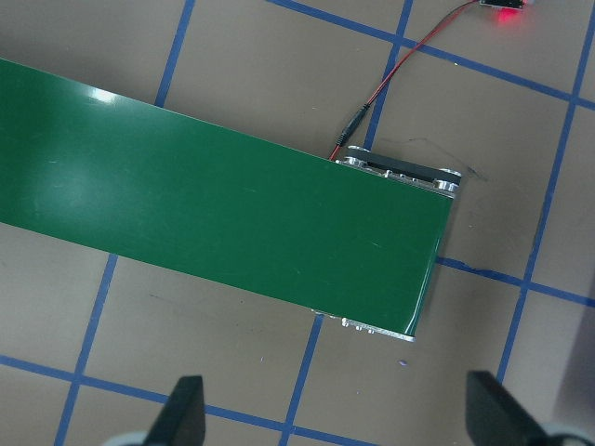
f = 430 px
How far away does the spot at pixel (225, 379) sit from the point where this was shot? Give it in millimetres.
492 millimeters
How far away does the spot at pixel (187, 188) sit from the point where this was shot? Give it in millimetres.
419 millimeters
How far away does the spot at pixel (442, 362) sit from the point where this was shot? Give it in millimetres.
519 millimeters
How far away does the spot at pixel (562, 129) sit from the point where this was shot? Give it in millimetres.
532 millimeters
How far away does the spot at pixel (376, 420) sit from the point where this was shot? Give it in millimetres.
511 millimeters
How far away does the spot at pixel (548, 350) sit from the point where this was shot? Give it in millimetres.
533 millimeters
